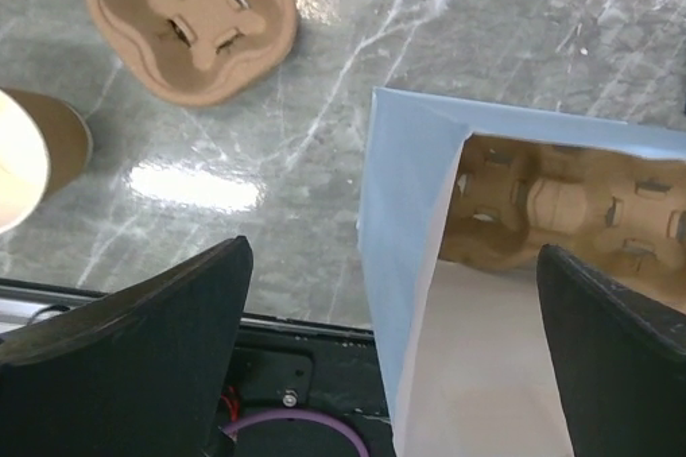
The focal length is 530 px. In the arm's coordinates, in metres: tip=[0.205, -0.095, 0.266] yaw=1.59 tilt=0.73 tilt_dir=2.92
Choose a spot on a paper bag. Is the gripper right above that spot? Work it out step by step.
Paper bag: at (464, 359)
Where the gripper would land: (336, 155)
Gap right in the image ≈ 0.045 m
Gap up in the image ≈ -0.072 m
Image right, in the arm's axes = (cos(yaw), sin(yaw)) = (cos(1.59), sin(1.59)) = (-0.019, 1.000)
Image up, in the arm's axes = (-sin(yaw), cos(yaw)) = (-1.000, -0.019)
Move = gap right × image right + gap up × image up = 0.045 × (-0.019, 1.000) + (-0.072) × (-1.000, -0.019) = (0.071, 0.046) m
Target = tip + move = (0.205, -0.095) + (0.071, 0.046) = (0.276, -0.049) m
Length of the move = √(0.071² + 0.046²) = 0.085 m
Lined up (within 0.02 m)? 0.085 ≥ 0.02, so no
